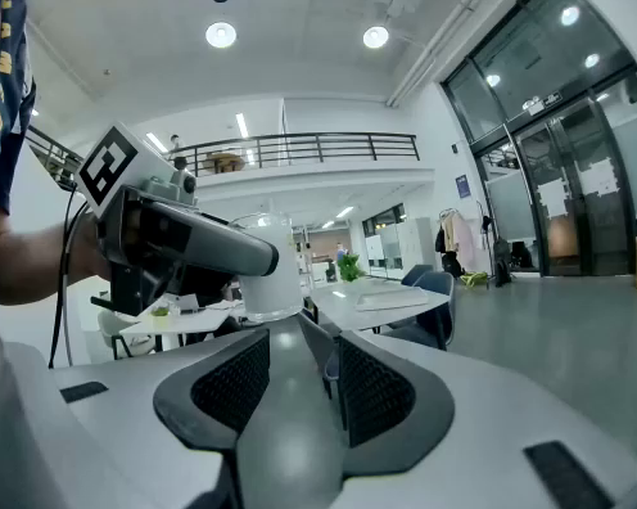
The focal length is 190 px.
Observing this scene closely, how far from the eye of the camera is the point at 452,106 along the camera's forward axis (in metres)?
3.287

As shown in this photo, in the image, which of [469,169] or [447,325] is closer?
[447,325]

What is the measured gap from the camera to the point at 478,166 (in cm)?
325.6

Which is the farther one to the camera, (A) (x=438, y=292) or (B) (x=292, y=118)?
(B) (x=292, y=118)

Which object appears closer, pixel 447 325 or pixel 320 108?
pixel 447 325

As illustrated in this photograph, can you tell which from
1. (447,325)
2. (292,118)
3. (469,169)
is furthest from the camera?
(292,118)

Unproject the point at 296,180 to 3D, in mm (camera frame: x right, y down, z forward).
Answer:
(-426, -1429, 3565)

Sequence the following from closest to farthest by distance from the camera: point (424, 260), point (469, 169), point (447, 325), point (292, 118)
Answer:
point (447, 325), point (469, 169), point (292, 118), point (424, 260)

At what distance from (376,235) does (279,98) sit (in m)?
5.433

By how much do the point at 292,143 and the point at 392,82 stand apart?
11.839 ft

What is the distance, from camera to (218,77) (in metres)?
3.043

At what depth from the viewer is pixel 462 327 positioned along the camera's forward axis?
2.036m

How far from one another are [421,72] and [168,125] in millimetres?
7034

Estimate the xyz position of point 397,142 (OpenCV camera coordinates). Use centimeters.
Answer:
(207.5, -283.3, 435.1)

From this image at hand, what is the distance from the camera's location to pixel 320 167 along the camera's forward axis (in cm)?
358.3

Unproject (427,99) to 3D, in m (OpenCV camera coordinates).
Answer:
(2.755, -3.708, 3.615)

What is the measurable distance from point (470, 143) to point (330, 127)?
3210 mm

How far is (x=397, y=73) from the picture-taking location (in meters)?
3.833

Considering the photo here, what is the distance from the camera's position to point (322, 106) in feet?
13.345

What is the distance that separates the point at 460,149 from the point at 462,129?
58.1cm

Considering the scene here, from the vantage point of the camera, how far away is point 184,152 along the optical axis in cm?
350.1

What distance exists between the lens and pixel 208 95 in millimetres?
3174

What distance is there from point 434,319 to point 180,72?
606.3 cm
